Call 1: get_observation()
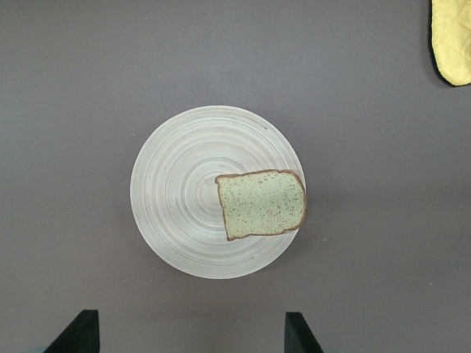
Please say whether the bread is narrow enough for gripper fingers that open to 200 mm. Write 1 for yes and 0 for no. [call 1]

1

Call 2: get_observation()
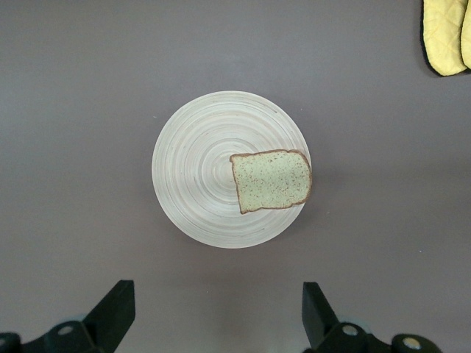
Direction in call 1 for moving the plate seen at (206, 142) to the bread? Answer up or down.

down

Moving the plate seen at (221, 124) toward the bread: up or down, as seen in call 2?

down

